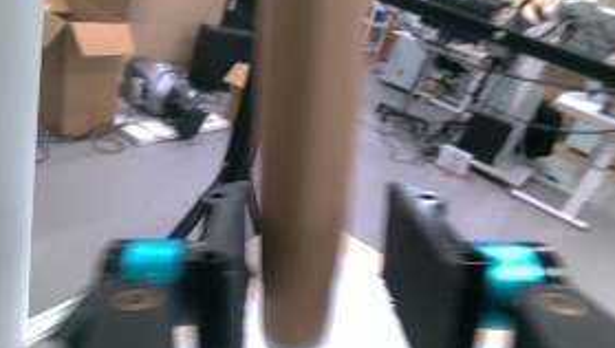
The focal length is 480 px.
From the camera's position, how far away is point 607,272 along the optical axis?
2.687 m

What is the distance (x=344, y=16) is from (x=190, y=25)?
330.3 centimetres

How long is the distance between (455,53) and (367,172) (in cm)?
177.2

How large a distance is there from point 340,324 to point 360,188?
6.761ft

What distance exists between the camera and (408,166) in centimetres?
320.3

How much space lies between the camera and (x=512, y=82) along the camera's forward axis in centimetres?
362.9

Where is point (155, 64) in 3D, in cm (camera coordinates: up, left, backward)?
(57.5, 80.6, -250.2)

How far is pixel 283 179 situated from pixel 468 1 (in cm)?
397.8

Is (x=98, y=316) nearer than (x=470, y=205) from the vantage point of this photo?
Yes

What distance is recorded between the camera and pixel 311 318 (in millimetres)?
102

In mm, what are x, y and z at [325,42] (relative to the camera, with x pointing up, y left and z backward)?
(21, -3, -80)

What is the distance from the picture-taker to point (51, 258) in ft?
4.511

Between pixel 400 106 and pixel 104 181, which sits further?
pixel 400 106

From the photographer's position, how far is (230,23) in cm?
352.2

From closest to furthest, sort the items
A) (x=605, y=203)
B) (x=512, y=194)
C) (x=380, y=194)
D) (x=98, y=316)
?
(x=98, y=316)
(x=380, y=194)
(x=512, y=194)
(x=605, y=203)

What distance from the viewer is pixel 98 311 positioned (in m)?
0.063

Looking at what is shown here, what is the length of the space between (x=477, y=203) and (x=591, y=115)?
3.001ft

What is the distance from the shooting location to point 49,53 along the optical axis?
195.3cm

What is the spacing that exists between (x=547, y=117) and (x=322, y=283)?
4136mm

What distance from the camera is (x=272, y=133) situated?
0.284 feet

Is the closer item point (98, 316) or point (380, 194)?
point (98, 316)

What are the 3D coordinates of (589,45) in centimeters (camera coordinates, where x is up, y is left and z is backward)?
(81.0, -177.2, -319.6)

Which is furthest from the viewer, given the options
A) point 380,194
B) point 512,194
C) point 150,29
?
point 512,194
